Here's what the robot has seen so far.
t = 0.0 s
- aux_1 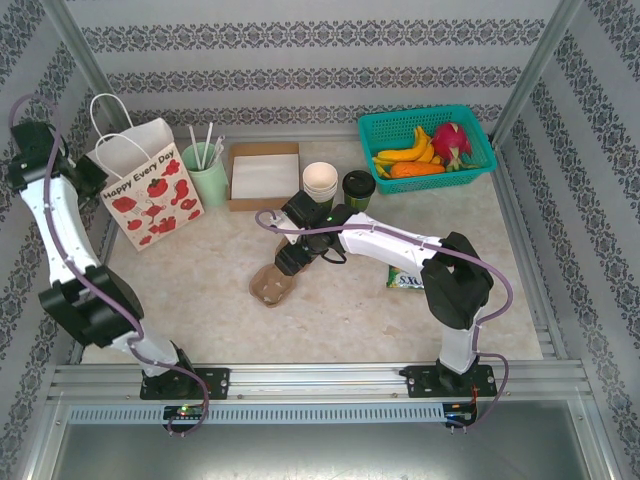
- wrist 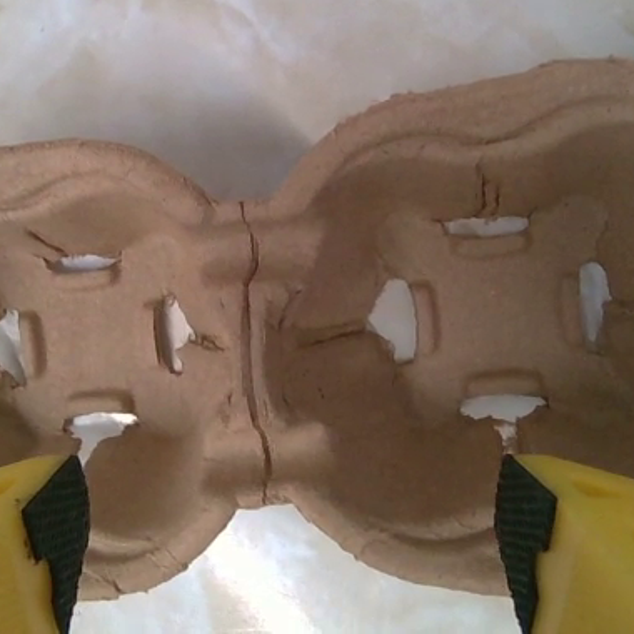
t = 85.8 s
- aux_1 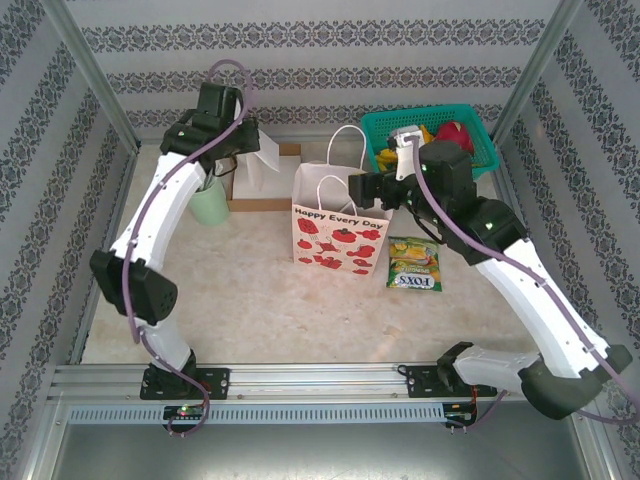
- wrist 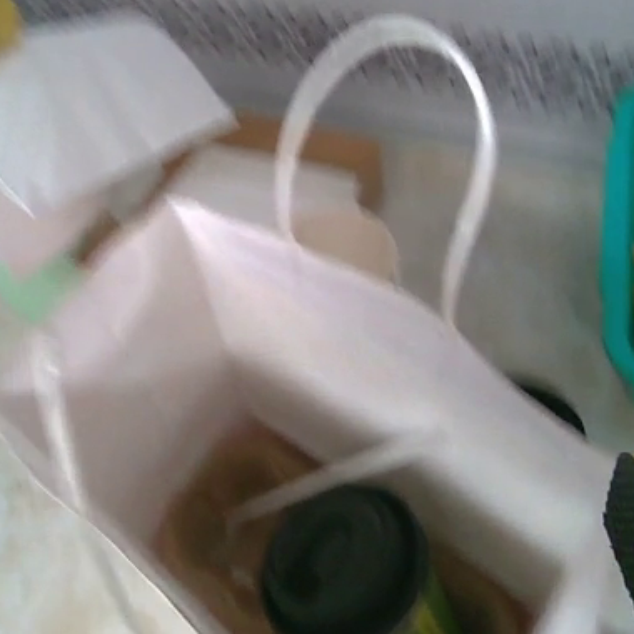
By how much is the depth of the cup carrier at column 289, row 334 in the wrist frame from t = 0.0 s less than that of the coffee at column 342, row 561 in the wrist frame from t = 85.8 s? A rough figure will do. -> 16 centimeters
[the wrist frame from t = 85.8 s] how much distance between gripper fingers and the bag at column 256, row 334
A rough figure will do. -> 26 centimeters
